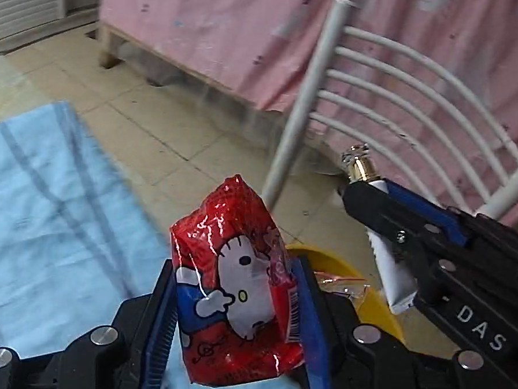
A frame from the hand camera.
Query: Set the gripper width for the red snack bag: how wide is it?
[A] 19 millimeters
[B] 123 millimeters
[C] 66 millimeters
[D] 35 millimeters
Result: [D]
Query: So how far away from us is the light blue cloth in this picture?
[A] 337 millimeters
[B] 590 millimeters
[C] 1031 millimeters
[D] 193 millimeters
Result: [D]
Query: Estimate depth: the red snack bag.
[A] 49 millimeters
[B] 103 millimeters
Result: [B]
